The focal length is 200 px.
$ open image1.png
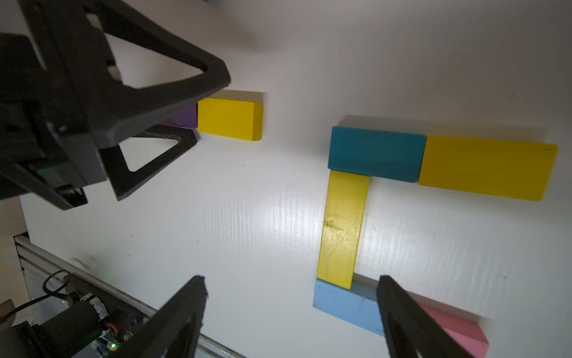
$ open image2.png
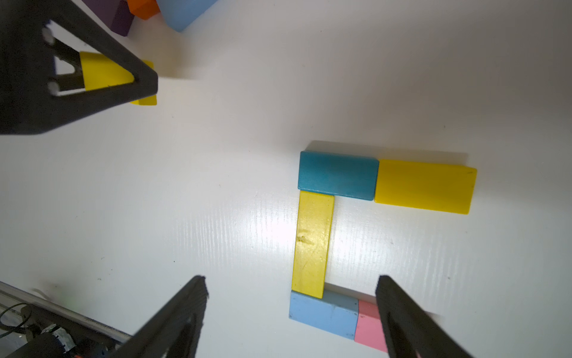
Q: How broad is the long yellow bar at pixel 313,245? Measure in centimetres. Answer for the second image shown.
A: roughly 2.9cm
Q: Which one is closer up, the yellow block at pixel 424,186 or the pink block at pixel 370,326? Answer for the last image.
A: The yellow block is closest.
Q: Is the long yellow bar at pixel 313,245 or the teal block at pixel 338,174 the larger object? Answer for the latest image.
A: The long yellow bar, at its longest.
